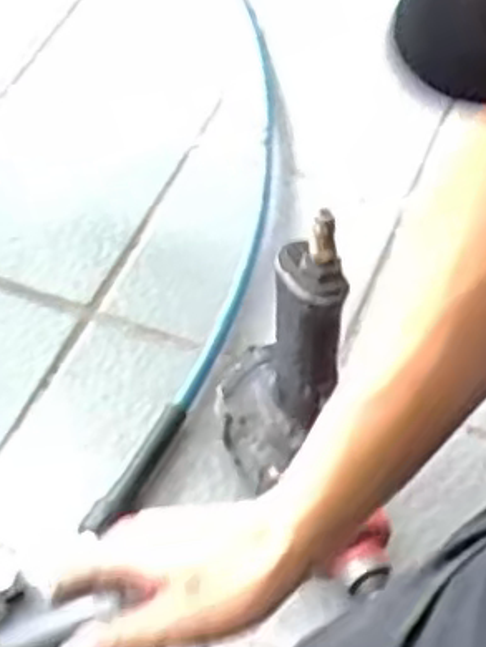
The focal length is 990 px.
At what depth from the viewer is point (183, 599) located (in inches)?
16.96

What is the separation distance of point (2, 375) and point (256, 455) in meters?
0.236

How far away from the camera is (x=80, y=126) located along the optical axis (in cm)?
99.9

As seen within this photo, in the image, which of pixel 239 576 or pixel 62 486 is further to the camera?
pixel 62 486

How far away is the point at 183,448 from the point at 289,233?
23.4cm

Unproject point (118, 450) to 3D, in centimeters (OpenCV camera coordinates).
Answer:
(-9.2, 9.4, 72.6)

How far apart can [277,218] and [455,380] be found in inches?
17.93

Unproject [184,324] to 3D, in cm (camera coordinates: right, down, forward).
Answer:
(-4.6, 0.1, 79.0)

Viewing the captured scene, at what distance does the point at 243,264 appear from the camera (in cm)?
82.1

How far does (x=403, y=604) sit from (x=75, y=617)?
17.9 cm

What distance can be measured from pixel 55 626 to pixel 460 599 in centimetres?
20.7

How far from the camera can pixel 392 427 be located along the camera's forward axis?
1.347 feet

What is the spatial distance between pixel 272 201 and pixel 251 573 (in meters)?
0.476

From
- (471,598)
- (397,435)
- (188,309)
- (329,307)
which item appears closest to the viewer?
(471,598)

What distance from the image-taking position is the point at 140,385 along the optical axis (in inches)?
29.93

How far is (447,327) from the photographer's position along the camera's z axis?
1.317 feet

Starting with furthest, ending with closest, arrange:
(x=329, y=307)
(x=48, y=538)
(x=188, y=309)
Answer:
(x=188, y=309), (x=48, y=538), (x=329, y=307)

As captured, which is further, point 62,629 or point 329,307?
point 329,307

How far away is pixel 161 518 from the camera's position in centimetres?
47.0

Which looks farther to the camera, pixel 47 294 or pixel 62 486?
pixel 47 294

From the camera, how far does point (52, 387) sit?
76.1cm

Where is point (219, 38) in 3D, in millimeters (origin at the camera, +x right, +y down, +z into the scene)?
(-24, -297, 1043)

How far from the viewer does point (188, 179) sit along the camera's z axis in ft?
2.953
